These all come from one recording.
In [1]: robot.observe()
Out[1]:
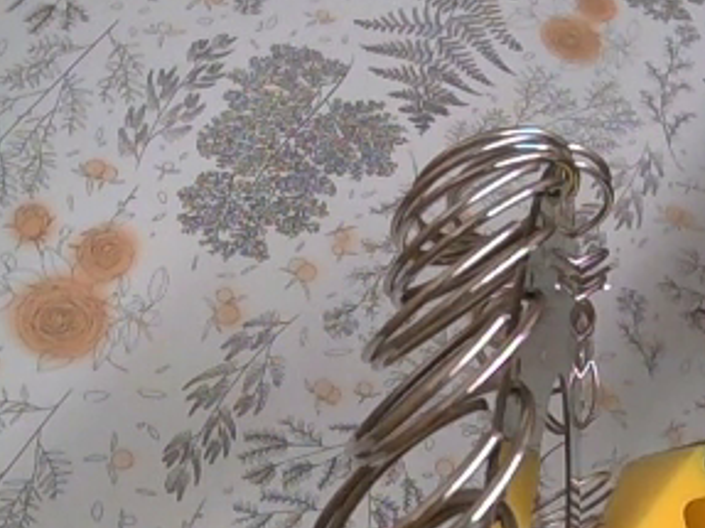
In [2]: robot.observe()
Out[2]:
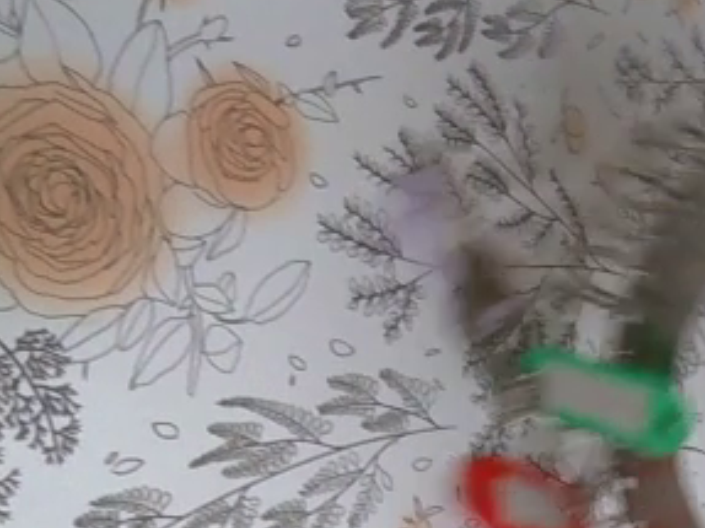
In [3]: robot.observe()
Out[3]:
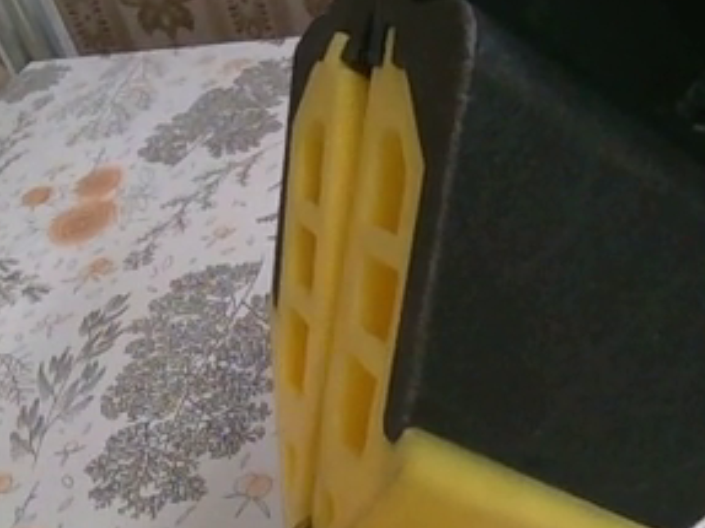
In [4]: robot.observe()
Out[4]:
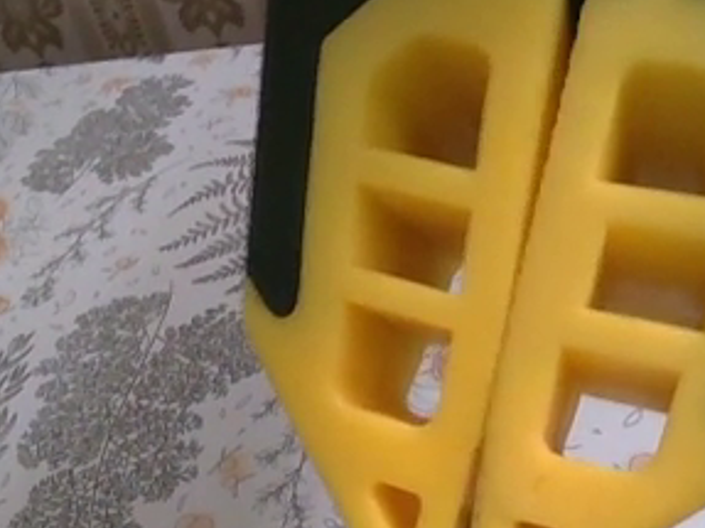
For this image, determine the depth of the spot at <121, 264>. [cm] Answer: About 49.0 centimeters.
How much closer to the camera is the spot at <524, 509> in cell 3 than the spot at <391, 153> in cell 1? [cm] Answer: 46.1 centimeters.
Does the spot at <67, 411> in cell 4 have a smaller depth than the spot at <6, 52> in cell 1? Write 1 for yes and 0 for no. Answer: 1
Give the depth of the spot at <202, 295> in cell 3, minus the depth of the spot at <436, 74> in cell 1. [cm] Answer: -12.7 centimeters.
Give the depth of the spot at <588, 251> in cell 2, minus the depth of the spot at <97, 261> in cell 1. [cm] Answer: -19.9 centimeters.
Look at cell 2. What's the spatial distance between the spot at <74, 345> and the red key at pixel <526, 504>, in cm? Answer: About 12.2 centimeters.
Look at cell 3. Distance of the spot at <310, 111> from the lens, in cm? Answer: About 12.2 centimeters.
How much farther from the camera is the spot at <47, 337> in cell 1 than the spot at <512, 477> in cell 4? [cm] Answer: 36.8 centimeters.
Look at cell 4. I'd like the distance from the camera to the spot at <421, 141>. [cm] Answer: About 9.9 centimeters.
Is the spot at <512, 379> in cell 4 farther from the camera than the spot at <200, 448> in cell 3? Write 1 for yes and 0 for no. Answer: 0
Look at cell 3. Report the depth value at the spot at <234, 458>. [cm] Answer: About 36.9 centimeters.
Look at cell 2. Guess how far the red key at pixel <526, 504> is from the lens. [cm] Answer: About 23.6 centimeters.
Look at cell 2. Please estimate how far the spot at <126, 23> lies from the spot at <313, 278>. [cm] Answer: About 6.2 centimeters.
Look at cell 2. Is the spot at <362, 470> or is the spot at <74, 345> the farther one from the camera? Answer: The spot at <362, 470>.
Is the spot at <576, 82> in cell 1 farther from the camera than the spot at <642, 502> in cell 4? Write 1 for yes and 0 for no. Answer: 1
